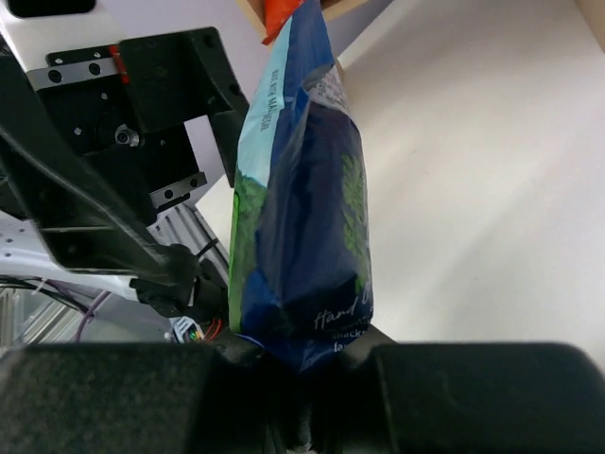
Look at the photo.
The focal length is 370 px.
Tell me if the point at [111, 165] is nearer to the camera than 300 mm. Yes.
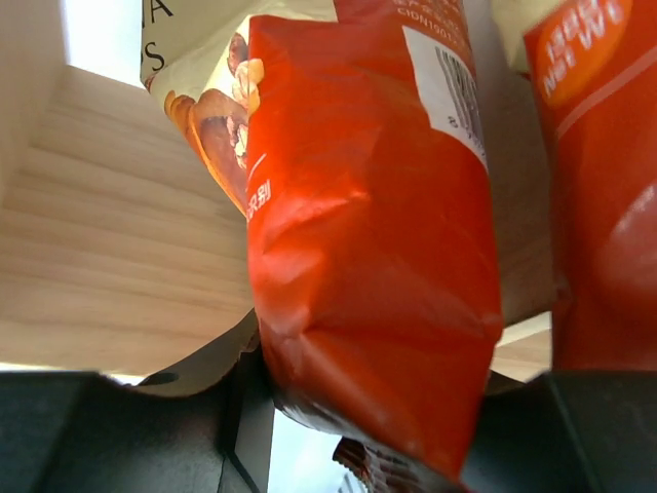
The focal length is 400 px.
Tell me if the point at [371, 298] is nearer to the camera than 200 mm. Yes.
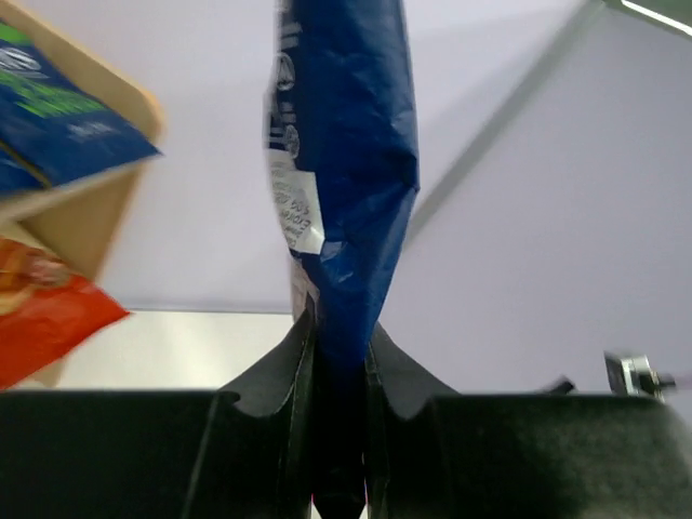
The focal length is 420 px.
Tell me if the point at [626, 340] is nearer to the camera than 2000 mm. Yes.
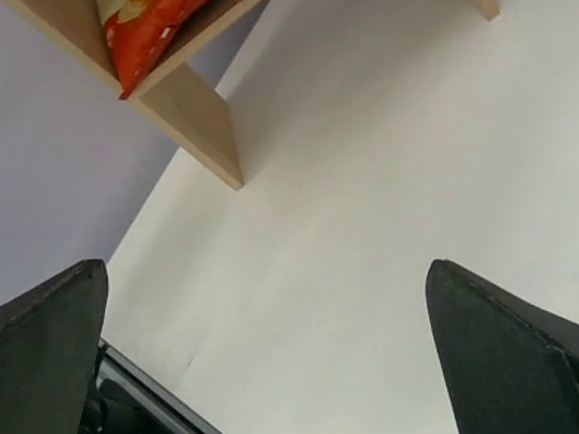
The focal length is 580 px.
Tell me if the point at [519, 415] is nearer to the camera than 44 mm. No.
